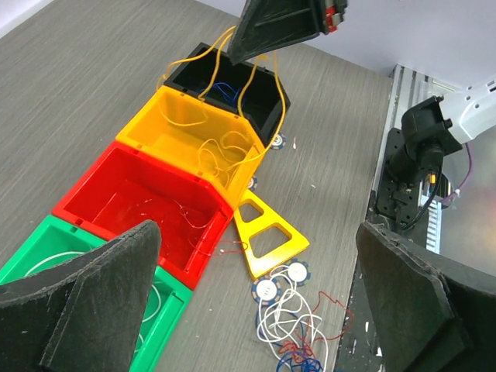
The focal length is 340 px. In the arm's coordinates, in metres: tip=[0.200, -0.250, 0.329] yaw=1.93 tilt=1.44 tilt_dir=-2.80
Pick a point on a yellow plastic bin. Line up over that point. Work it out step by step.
Yellow plastic bin: at (198, 137)
Spot straight below the gripper: (222, 336)
Offset right in the picture: about -0.064 m
Offset up in the picture: about 0.301 m
Picture right, in the arm's axes = (cos(yaw), sin(yaw)) = (cos(1.93), sin(1.93)) = (-0.352, 0.936)
Picture up, in the arm's axes = (-sin(yaw), cos(yaw)) = (-0.936, -0.352)
Move = offset right * picture right + offset up * picture up = -0.064 * (-0.352, 0.936) + 0.301 * (-0.936, -0.352) = (-0.259, -0.166) m
Goal = tip + move = (0.200, -0.250) + (-0.259, -0.166) = (-0.059, -0.416) m
Distance to move = sqrt((-0.259)^2 + (-0.166)^2) = 0.308 m
Already lined up (within 0.02 m)? 0.308 >= 0.02, so no
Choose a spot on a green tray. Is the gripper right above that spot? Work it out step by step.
Green tray: at (58, 242)
Spot straight below the gripper: (222, 336)
Offset right in the picture: about -0.199 m
Offset up in the picture: about 0.087 m
Picture right, in the arm's axes = (cos(yaw), sin(yaw)) = (cos(1.93), sin(1.93)) = (-0.352, 0.936)
Picture up, in the arm's axes = (-sin(yaw), cos(yaw)) = (-0.936, -0.352)
Move = offset right * picture right + offset up * picture up = -0.199 * (-0.352, 0.936) + 0.087 * (-0.936, -0.352) = (-0.011, -0.217) m
Goal = tip + move = (0.200, -0.250) + (-0.011, -0.217) = (0.189, -0.467) m
Distance to move = sqrt((-0.011)^2 + (-0.217)^2) = 0.217 m
Lined up (within 0.02 m)? 0.217 >= 0.02, so no
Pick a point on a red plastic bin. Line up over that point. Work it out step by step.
Red plastic bin: at (131, 190)
Spot straight below the gripper: (222, 336)
Offset right in the picture: about -0.148 m
Offset up in the picture: about 0.191 m
Picture right, in the arm's axes = (cos(yaw), sin(yaw)) = (cos(1.93), sin(1.93)) = (-0.352, 0.936)
Picture up, in the arm's axes = (-sin(yaw), cos(yaw)) = (-0.936, -0.352)
Move = offset right * picture right + offset up * picture up = -0.148 * (-0.352, 0.936) + 0.191 * (-0.936, -0.352) = (-0.127, -0.206) m
Goal = tip + move = (0.200, -0.250) + (-0.127, -0.206) = (0.073, -0.456) m
Distance to move = sqrt((-0.127)^2 + (-0.206)^2) = 0.242 m
Already lined up (within 0.02 m)? 0.242 >= 0.02, so no
